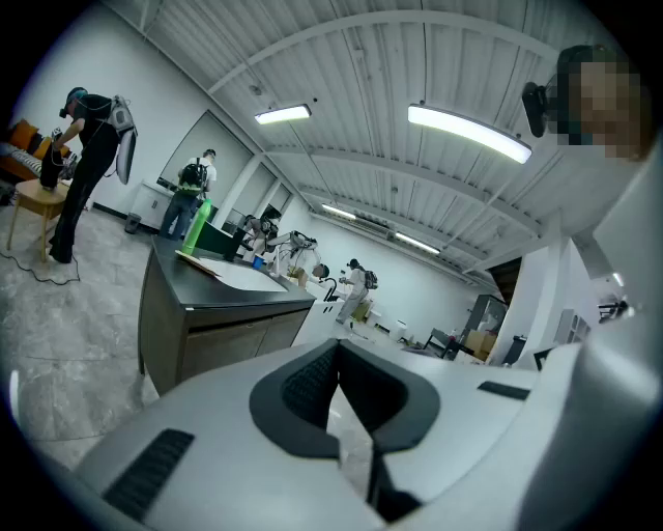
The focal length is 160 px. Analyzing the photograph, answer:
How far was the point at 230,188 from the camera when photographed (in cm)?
318.7

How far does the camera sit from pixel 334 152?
246.1cm

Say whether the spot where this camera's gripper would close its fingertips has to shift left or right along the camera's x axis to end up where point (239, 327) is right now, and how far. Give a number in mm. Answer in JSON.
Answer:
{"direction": "left", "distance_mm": 316}

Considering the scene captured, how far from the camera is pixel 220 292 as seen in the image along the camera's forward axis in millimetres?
396

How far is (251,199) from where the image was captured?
3.798m

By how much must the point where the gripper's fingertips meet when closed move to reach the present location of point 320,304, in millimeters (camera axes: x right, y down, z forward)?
(-157, 404, 1633)

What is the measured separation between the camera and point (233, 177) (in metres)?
3.112

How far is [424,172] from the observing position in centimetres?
187.4

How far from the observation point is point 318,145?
2.538 m

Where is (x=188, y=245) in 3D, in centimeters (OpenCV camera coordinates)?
(-53.9, -7.0, 45.2)

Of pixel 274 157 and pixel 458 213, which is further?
pixel 274 157

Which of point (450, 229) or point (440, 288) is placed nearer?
point (450, 229)

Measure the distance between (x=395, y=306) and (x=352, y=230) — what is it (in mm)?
2750

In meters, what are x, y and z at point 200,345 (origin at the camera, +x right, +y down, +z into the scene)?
(-0.359, 0.220, 0.316)

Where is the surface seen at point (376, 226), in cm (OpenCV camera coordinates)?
(126.5, -111.6, 446.0)

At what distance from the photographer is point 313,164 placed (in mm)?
2851

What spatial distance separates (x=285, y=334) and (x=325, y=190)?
168.78 inches

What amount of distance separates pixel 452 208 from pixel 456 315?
3392 mm

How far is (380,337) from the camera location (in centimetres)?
376.2

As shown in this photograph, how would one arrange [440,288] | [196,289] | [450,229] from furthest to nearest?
[440,288] > [450,229] > [196,289]

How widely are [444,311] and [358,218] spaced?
12.609ft

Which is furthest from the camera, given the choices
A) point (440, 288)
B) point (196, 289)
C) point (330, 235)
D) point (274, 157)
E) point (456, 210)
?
point (330, 235)

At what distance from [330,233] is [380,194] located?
8.465ft

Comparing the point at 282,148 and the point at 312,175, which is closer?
the point at 282,148

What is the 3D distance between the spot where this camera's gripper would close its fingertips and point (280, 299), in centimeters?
58.0

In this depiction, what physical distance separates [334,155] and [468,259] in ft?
13.677

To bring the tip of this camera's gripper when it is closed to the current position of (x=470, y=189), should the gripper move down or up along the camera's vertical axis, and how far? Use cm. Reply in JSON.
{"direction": "up", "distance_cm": 107.9}
